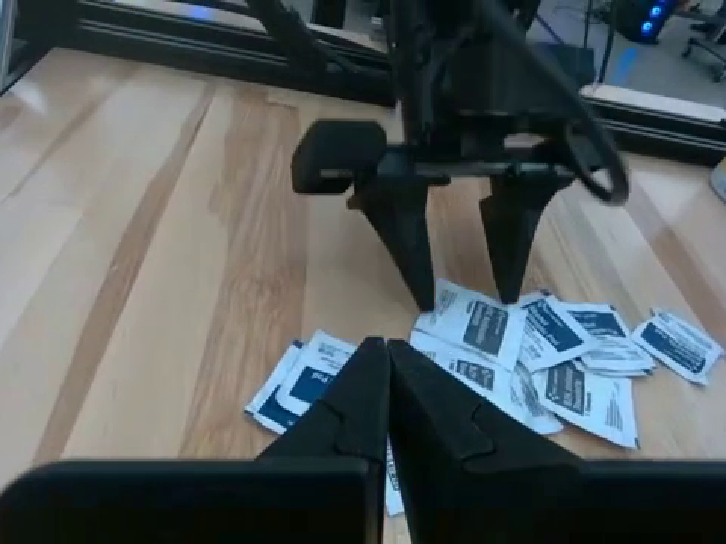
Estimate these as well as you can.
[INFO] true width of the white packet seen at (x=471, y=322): 5.0 cm
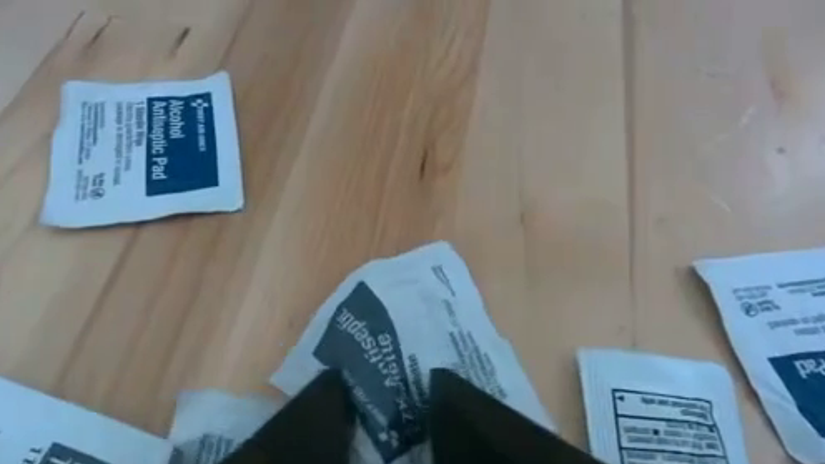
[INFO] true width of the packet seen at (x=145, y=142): 5.1 cm
